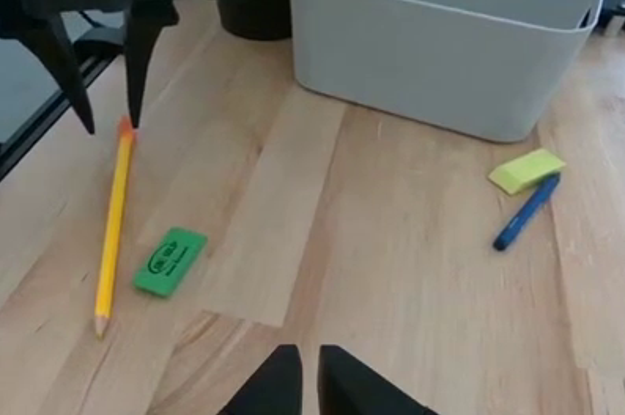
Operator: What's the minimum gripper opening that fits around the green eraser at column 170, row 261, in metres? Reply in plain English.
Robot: The physical width of the green eraser at column 170, row 261 comes out to 0.022 m.
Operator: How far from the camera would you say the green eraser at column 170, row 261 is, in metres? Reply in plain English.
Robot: The distance between the lens and the green eraser at column 170, row 261 is 0.271 m.
